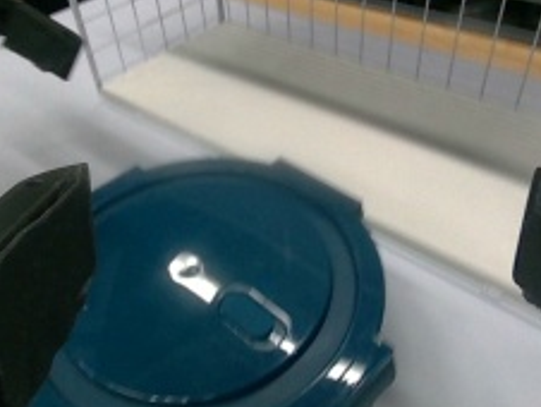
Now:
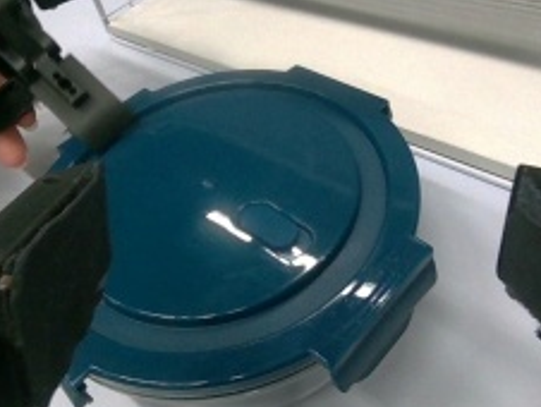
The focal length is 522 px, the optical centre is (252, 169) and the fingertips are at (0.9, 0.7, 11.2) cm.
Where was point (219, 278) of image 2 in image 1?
[194, 362]
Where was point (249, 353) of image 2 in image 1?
out of view
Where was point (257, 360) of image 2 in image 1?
out of view
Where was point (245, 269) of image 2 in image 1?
[219, 355]
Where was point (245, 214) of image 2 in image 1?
[222, 300]
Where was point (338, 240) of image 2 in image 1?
[309, 334]
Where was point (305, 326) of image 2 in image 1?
out of view
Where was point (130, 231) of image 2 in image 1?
[111, 306]
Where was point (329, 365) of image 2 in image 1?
out of view
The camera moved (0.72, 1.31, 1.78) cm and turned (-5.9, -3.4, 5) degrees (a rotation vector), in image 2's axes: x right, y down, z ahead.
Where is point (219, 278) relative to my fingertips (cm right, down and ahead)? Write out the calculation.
Same point in image 1: (194, 362)
Lens distortion: small
Corrected for the turn = (194, 362) rotated by (5.9, 3.4, -5) degrees = (241, 305)
Parallax in y = 305 - 278 = 27 px
Pixels from centre = 305 - 169 = 136 px
Depth = (focal length * move down - pixels from centre * move ahead) / parallax = (522 * 1.31 - 136 * 1.78) / 27 = (683.82 - 242.08) / 27 = 441.74 / 27 = 16.4 cm
Right of the camera = (x - centre x) * depth / focal length = (219 - 252) * 16.4 / 522 = -1.0 cm
Down from the camera = (y - centre y) * depth / focal length = (278 - 169) * 16.4 / 522 = 3.4 cm
From the fingertips = (right, down, depth) - fingertips = (-1.0, 3.4, 16.4) - (0.9, 0.7, 11.2) = (-1.9, 2.7, 5.2) cm
Between the fingers? no
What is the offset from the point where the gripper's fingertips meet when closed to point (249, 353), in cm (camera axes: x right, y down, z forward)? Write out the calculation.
Same point in image 1: out of view, so can't triangulate
Estimated depth ≈ 14.7 cm
Right of the camera = (x - centre x) * depth / focal length = (249 - 252) * 14.7 / 522 = -0.1 cm
Down from the camera = (y - centre y) * depth / focal length = (353 - 169) * 14.7 / 522 = 5.2 cm
From the fingertips = (right, down, depth) - fingertips = (-0.1, 5.2, 14.7) - (0.9, 0.7, 11.2) = (-1.0, 4.5, 3.5) cm
Between the fingers? no
